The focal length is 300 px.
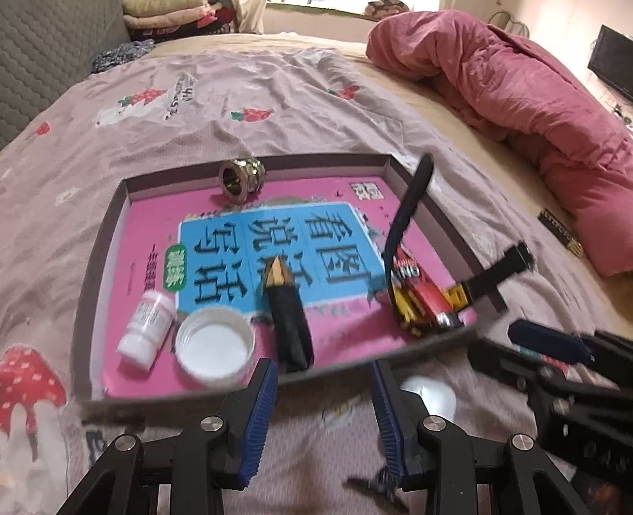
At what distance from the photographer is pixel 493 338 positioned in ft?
0.71

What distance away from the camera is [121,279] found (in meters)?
0.21

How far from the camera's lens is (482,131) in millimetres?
636

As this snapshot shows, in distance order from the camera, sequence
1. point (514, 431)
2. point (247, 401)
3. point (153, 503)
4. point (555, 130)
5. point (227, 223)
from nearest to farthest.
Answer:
1. point (153, 503)
2. point (247, 401)
3. point (514, 431)
4. point (227, 223)
5. point (555, 130)

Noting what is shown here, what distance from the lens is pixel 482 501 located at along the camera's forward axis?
108 mm

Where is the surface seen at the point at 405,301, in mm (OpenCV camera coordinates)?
(63, 31, 203)

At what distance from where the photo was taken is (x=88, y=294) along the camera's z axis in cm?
16.8

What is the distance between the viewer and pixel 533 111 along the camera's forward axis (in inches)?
16.46

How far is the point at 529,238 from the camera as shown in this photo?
1.075ft

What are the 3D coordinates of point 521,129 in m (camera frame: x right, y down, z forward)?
(0.435, -0.292, 0.494)

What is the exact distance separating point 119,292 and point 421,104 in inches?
30.17

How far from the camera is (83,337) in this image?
0.484 ft

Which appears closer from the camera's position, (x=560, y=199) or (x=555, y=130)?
(x=555, y=130)

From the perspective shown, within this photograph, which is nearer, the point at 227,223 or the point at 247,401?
the point at 247,401

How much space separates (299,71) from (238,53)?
0.829 feet

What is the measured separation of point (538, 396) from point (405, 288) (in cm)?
12.5

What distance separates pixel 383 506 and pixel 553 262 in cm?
35.5

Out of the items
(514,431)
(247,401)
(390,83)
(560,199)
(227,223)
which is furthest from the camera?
(390,83)

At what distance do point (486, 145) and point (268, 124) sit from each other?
0.50m

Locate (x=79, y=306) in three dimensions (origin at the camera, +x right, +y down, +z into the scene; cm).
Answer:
(-16.2, 2.8, 15.4)

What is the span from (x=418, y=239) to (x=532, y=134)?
0.54 meters

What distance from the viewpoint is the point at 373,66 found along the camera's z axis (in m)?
0.94
